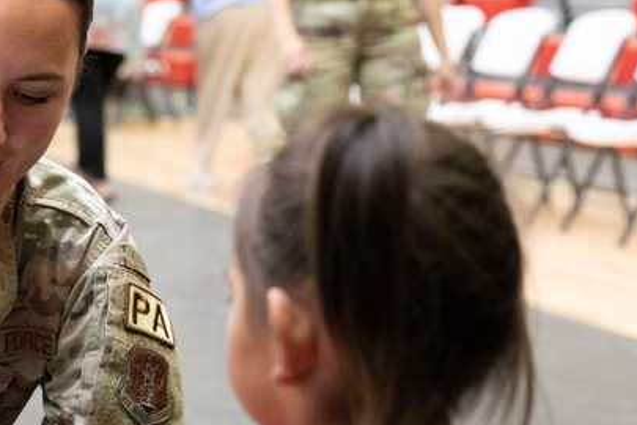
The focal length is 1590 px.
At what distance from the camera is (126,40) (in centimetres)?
735

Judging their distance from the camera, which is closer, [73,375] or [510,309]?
[510,309]

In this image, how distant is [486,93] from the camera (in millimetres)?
8810

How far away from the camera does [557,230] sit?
21.9ft

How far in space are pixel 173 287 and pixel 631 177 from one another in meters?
3.45

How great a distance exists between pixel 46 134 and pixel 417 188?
0.58m

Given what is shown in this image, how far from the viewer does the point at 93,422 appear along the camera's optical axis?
1.49 metres

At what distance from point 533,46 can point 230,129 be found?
12.6ft

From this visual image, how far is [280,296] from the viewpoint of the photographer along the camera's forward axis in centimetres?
97

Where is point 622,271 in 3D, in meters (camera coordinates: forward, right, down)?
(5.82, 1.09, 0.22)

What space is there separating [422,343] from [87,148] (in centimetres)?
635

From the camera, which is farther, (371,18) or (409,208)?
(371,18)

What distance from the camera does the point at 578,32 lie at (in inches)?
288

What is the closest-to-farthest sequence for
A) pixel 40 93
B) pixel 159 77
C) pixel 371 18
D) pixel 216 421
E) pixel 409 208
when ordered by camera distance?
pixel 409 208, pixel 40 93, pixel 216 421, pixel 371 18, pixel 159 77

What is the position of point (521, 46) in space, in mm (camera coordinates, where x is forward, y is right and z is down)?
(7591, 941, -770)

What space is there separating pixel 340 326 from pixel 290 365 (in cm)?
4

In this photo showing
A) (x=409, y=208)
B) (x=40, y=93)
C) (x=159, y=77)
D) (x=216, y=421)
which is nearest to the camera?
(x=409, y=208)

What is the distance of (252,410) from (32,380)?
621 millimetres

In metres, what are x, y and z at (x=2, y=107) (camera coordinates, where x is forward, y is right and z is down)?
(1.42, -0.28, -0.09)

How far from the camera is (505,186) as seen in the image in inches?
40.6

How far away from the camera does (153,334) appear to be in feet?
5.06

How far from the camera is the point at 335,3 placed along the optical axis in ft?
16.2

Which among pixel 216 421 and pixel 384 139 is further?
pixel 216 421
